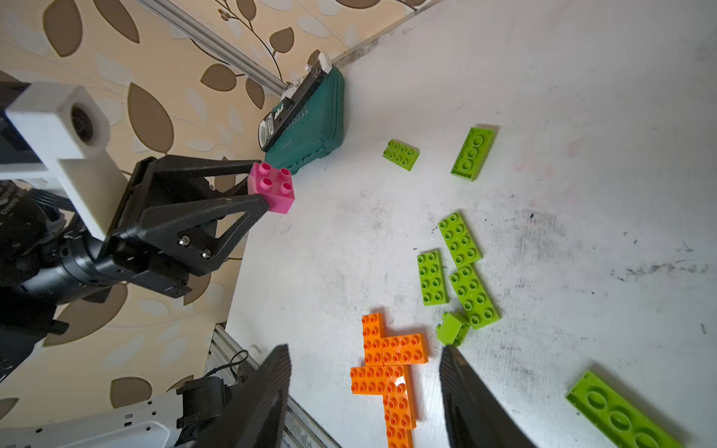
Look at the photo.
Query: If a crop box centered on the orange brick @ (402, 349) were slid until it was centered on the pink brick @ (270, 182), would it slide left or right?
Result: left
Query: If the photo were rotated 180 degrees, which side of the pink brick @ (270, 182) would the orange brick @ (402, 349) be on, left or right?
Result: left
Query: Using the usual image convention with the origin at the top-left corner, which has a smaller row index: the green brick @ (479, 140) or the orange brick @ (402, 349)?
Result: the green brick
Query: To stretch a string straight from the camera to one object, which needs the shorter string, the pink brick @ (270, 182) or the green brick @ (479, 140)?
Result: the pink brick
